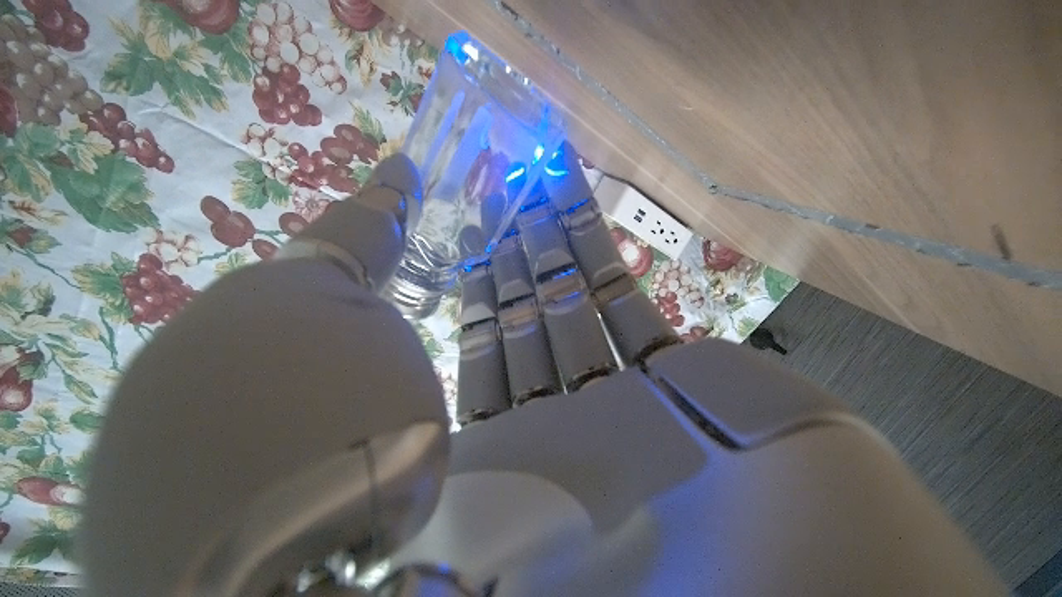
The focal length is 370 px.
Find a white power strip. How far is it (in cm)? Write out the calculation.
Position in the image: (624, 204)
Opposite edges: (598, 187), (686, 246)
Span in the image = sqrt((686 - 598)^2 + (246 - 187)^2) = 106 px
Physical span ≈ 15.0 cm
Distance = focal length * physical span / span in the image = 370 * 15.0 / 106 = 52.4 cm
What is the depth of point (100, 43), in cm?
34.5
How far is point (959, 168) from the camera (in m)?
0.109
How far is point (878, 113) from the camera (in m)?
0.108
